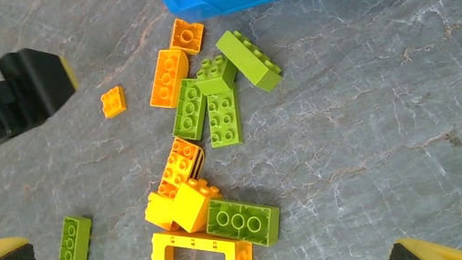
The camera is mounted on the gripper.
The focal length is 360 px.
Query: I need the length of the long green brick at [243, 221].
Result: 6.8 cm.
